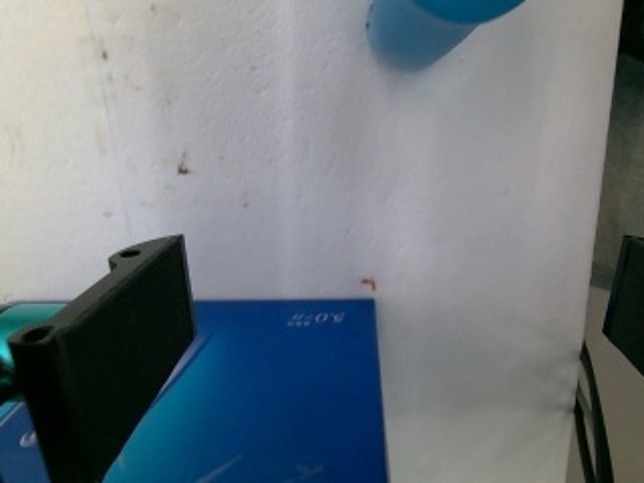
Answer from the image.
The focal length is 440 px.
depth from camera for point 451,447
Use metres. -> 0.308
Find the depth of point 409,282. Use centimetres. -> 27.9
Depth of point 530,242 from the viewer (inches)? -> 10.4
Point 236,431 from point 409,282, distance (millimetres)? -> 148
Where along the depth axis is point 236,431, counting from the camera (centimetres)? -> 17.0
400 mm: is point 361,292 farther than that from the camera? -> No
